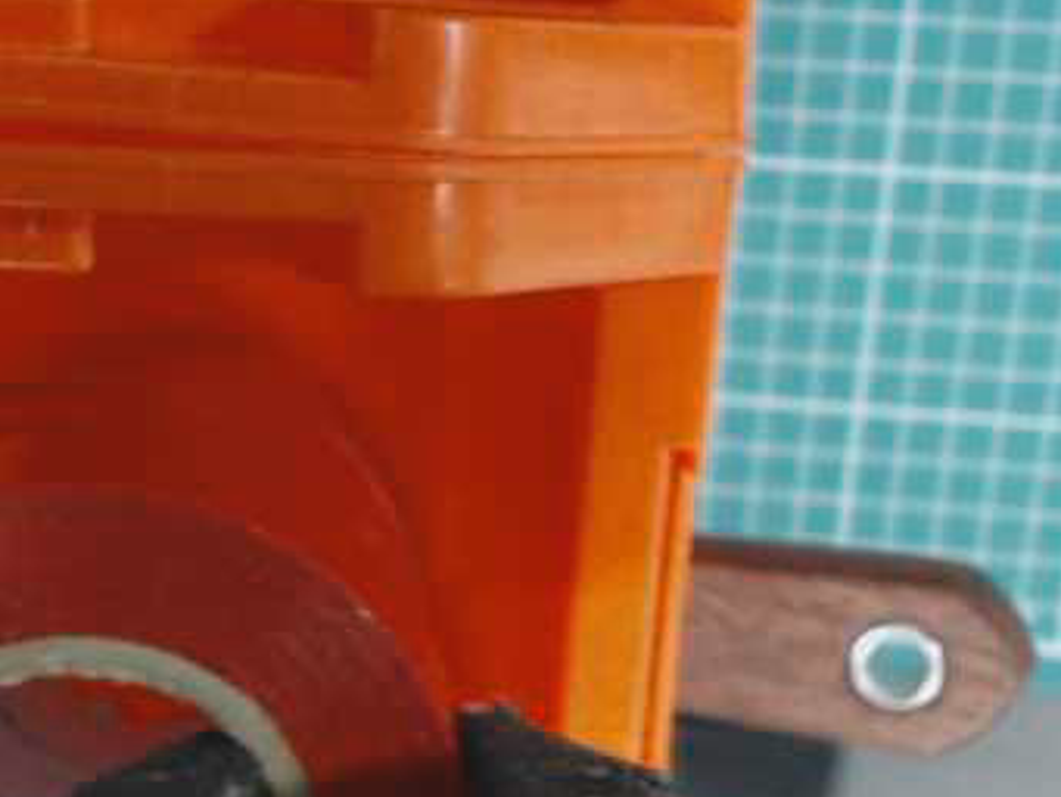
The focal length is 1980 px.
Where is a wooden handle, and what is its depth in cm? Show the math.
Pixel: (788, 621)
Edges: (845, 737), (869, 552)
Span in the image = √((869 − 845)² + (737 − 552)²) = 187 px
Physical span ≈ 2.6 cm
Depth = focal length × physical span ÷ span in the image = 1980 × 2.6 ÷ 187 = 27.5 cm
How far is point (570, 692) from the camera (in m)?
0.20
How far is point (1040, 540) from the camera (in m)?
0.44
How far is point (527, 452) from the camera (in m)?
0.20
